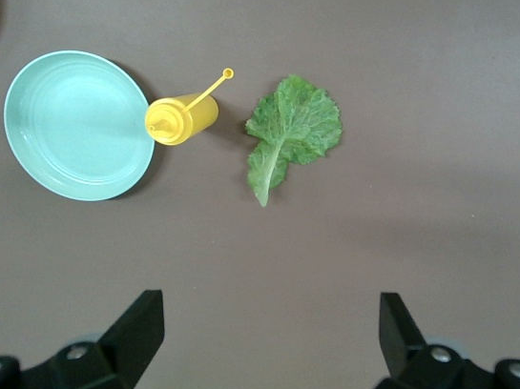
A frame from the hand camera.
* **the yellow squeeze bottle left-right relation to gripper:** left
* **axial distance tip to the yellow squeeze bottle (m):** 0.20
* **Fingers up or down in cam image for the yellow squeeze bottle:** up
